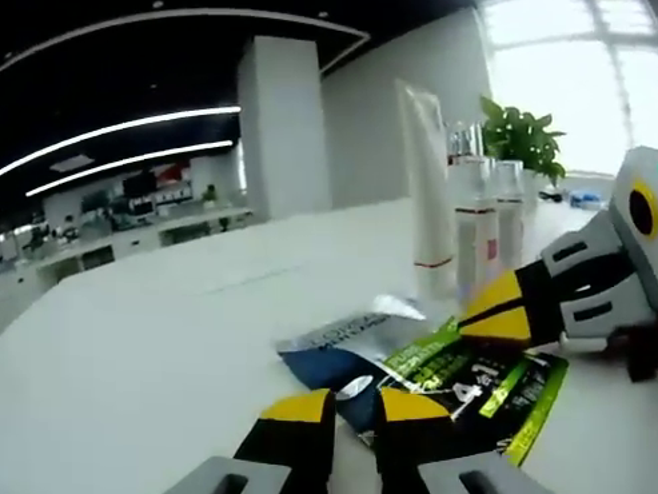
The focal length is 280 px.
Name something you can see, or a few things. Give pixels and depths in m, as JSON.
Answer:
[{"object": "white table", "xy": [135, 365], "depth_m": 0.175}, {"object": "potted green plant", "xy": [522, 139], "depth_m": 0.674}, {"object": "blue sachet", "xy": [334, 349], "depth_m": 0.173}, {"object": "tall white tube", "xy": [425, 191], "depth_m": 0.216}]

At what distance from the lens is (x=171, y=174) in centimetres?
444.9

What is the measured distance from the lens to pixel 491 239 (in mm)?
186

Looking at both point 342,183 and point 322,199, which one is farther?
point 342,183

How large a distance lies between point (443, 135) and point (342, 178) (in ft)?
12.386

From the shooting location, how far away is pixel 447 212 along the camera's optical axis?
214mm

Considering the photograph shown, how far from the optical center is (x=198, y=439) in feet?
0.357

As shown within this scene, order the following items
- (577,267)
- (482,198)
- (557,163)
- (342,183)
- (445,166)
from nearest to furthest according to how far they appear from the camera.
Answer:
(577,267) → (482,198) → (445,166) → (557,163) → (342,183)

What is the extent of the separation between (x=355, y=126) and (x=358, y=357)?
12.006 ft

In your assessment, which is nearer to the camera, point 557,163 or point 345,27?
point 557,163

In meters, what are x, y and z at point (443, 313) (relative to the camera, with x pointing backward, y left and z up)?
(-0.211, -0.092, -0.053)

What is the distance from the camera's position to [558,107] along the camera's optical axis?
1463 mm

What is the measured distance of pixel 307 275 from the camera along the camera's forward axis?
0.355 m

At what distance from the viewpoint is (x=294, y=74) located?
2524 millimetres

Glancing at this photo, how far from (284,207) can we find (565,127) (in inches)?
102.80

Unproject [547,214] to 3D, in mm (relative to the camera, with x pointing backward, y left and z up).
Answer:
(-636, -628, 104)

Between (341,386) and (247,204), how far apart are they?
312.6 cm

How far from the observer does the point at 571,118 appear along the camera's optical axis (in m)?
1.394
